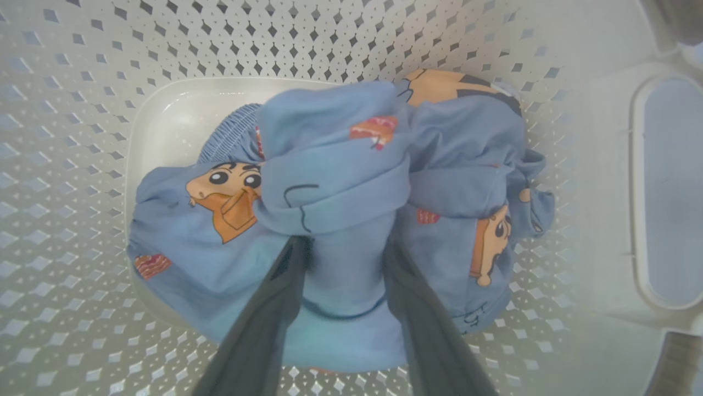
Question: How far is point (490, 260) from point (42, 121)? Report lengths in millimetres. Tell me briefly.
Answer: 202 millimeters

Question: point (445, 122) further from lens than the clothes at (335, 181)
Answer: Yes

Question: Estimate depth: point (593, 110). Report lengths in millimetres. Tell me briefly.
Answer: It's 124 millimeters away.

